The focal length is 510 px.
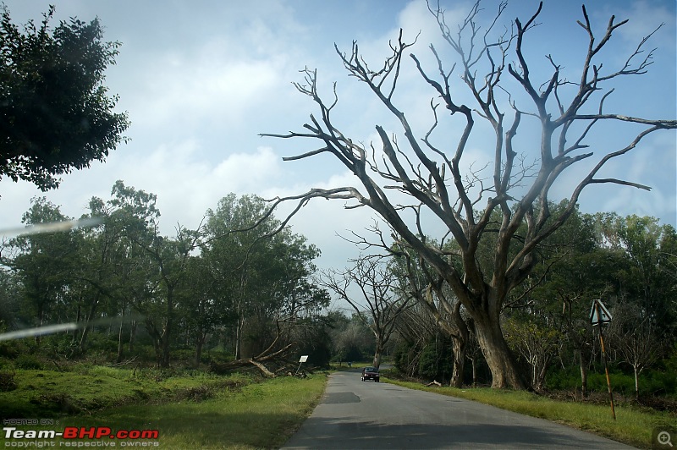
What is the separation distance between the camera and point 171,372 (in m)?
31.8

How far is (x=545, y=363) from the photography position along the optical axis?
26562 mm

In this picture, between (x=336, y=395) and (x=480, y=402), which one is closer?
(x=480, y=402)

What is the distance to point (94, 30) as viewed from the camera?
37.5ft

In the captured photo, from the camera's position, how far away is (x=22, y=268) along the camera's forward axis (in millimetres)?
34219

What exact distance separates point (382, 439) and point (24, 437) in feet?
19.0

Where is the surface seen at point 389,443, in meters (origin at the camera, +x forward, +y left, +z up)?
(8.22, -0.82, -3.50)

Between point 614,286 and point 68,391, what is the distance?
44.3 meters

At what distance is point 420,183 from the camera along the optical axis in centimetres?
1950

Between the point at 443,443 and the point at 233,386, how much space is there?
1784cm

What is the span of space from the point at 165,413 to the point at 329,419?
4149mm

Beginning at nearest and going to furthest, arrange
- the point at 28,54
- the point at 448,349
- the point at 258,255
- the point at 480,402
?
1. the point at 28,54
2. the point at 480,402
3. the point at 448,349
4. the point at 258,255

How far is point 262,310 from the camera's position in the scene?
196 feet

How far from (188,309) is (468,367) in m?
23.8

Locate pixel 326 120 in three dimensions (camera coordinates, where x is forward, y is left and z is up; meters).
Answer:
(17.39, 0.42, 3.54)

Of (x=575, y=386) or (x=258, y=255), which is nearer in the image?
(x=575, y=386)

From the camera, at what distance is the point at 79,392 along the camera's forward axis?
15.4 meters

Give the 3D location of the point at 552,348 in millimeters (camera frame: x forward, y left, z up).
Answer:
(27344, -11385, -6560)

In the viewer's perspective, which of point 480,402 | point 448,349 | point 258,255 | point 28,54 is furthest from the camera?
point 258,255

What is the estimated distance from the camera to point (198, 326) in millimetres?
40844

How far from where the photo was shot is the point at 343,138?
17.8 meters

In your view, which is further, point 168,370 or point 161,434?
point 168,370

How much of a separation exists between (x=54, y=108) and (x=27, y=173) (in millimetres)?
1674
